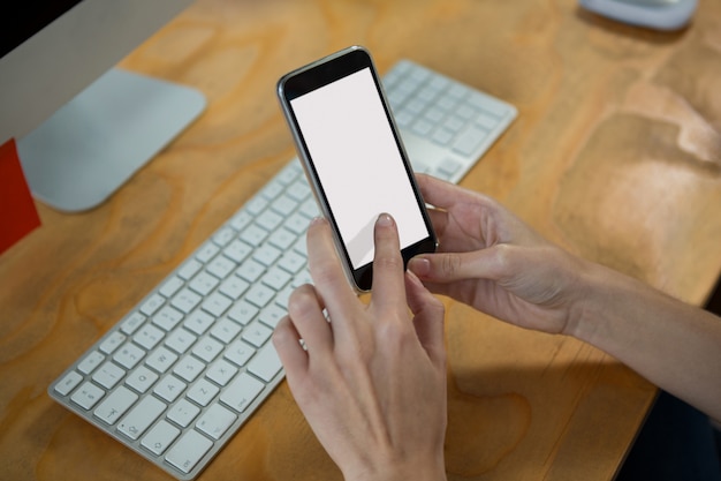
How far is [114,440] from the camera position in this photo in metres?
0.67

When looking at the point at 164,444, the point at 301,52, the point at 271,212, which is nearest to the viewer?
the point at 164,444

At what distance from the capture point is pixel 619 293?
692mm

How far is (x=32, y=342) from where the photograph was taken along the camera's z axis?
741 millimetres

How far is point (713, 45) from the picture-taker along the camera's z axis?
99 cm

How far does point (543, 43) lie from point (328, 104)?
44 centimetres

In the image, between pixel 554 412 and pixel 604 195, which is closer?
pixel 554 412

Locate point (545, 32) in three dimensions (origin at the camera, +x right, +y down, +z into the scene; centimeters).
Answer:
(23, -25, 101)

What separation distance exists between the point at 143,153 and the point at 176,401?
324mm

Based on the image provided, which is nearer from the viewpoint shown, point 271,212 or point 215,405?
point 215,405

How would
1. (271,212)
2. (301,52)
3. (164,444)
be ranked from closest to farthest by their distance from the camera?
1. (164,444)
2. (271,212)
3. (301,52)

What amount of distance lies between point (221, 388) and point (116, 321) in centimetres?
13

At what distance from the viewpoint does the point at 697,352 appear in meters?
0.68

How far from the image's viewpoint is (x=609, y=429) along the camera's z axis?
0.66m

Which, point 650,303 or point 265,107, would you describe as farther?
point 265,107

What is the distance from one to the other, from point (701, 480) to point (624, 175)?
12.1 inches

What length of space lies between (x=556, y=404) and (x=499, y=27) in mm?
531

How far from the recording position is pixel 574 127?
0.90 m

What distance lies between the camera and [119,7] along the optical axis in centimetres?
79

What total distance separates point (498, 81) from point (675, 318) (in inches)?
14.9

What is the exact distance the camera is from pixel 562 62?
0.98 m

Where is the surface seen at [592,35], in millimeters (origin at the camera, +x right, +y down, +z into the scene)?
(282, -249, 1008)

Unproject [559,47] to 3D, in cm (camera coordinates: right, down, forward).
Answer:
(24, -23, 100)
